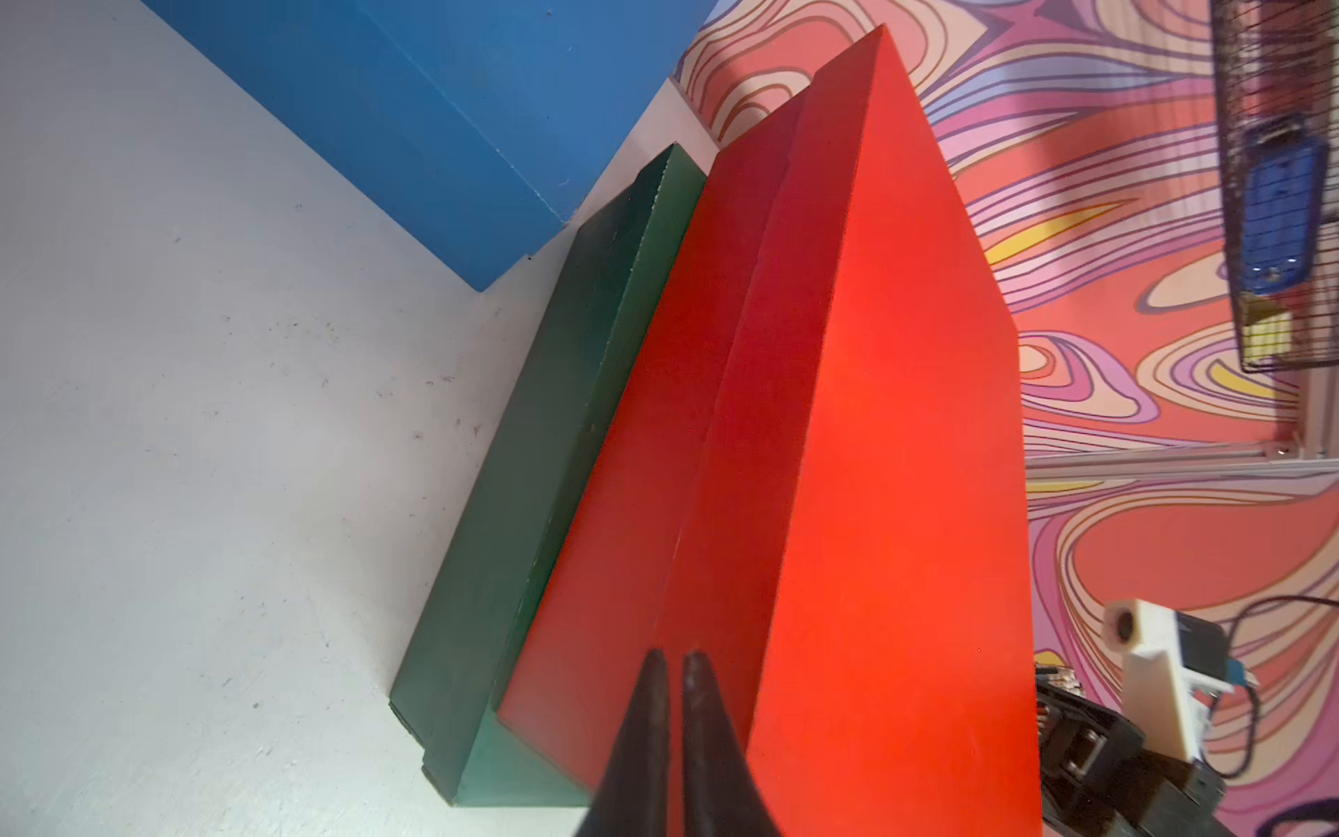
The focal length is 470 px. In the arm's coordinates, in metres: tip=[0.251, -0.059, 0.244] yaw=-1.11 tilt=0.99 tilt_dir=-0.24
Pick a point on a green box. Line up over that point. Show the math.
Green box: pixel (481, 768)
Spot straight below the gripper: (374, 584)
Offset right in the picture ≈ 0.014 m
Offset up in the picture ≈ -0.054 m
Picture right, in the arm's axes = (cos(yaw), sin(yaw)) = (cos(-1.11), sin(-1.11)) = (0.445, -0.896)
Picture up, in the arm's axes = (-sin(yaw), cos(yaw)) = (0.896, 0.445)
Move = offset right × picture right + offset up × picture up = 0.014 × (0.445, -0.896) + (-0.054) × (0.896, 0.445) = (-0.042, -0.037) m
Target = tip + move = (0.251, -0.059) + (-0.042, -0.037) = (0.209, -0.096) m
Length of the move = √((-0.042)² + (-0.037)²) = 0.056 m
Lined up already (within 0.02 m)? 0.056 ≥ 0.02, so no
